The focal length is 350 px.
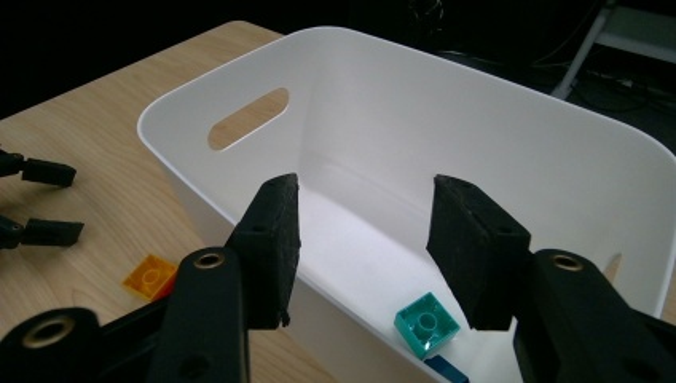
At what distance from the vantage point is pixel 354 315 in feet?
0.394

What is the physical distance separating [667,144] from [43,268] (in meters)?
1.951

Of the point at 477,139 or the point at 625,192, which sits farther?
the point at 477,139

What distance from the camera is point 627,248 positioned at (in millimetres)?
177

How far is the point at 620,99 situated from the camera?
5.288ft

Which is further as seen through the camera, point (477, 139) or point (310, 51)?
point (310, 51)

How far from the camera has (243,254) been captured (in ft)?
0.241

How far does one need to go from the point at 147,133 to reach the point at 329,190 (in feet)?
0.616

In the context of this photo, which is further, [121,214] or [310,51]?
[121,214]

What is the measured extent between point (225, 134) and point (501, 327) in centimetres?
40.0

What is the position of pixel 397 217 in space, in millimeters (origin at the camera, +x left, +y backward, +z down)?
(-57, -328, 25)

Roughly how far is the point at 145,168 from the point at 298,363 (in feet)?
0.906

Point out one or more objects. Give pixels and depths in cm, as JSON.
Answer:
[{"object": "teal square toy brick", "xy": [428, 324], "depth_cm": 24.6}]

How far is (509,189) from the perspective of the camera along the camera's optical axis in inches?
10.07

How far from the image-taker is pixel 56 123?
0.447 metres

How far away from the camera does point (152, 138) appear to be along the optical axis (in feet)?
0.665

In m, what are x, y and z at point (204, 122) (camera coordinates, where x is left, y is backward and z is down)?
(0.094, -0.245, -0.049)

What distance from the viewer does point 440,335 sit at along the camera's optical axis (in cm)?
24.2
